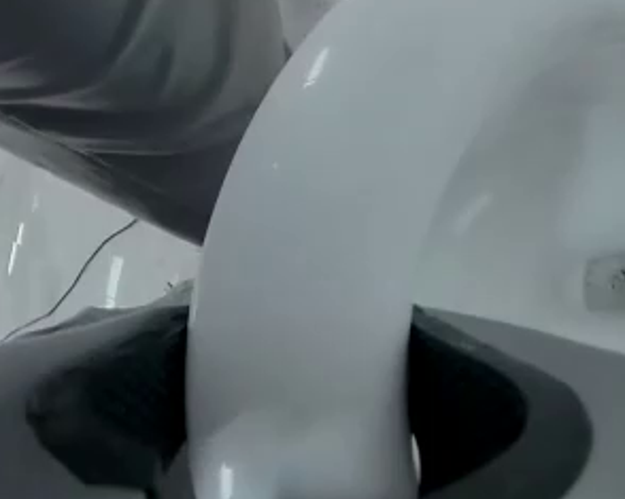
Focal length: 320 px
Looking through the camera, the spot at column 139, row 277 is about 26 in away.
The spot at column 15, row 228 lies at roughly 32 in from the camera.
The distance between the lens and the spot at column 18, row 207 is 32 in.
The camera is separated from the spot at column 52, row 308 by 29 in.
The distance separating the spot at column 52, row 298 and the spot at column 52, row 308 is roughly 1 in.
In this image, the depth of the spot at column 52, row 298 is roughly 29 in.
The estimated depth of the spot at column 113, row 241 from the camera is 27 in.
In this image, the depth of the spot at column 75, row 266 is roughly 28 in.
